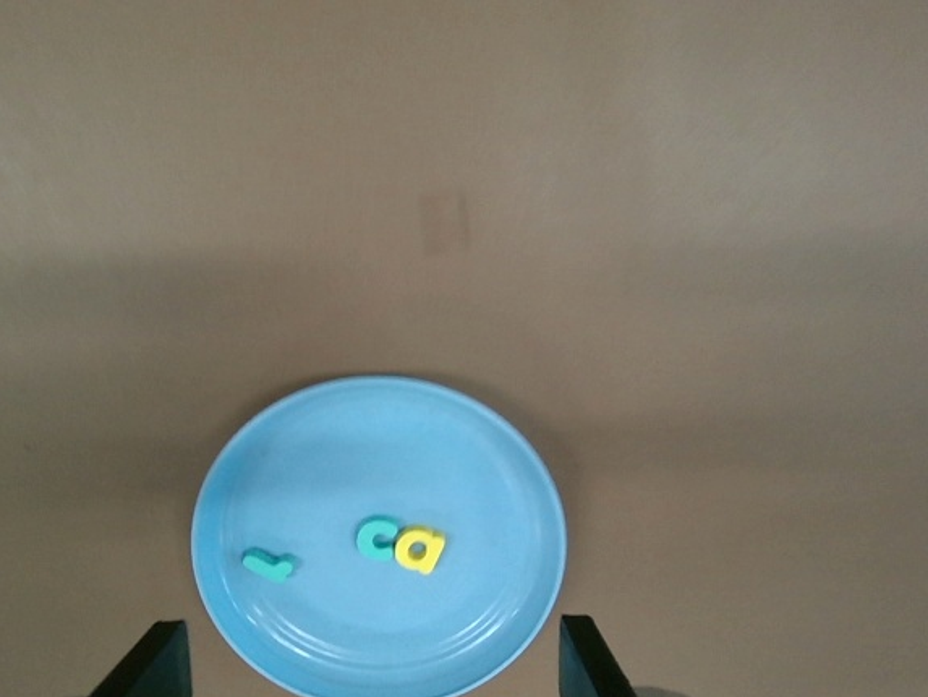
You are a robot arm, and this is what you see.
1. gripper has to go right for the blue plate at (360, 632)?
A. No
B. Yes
A
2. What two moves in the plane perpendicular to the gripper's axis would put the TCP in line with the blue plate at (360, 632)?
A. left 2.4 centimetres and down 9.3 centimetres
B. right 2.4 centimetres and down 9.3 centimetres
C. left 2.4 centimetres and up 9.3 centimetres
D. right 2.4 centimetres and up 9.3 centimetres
A
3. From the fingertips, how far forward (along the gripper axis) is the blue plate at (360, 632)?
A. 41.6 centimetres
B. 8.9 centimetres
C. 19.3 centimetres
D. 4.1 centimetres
C
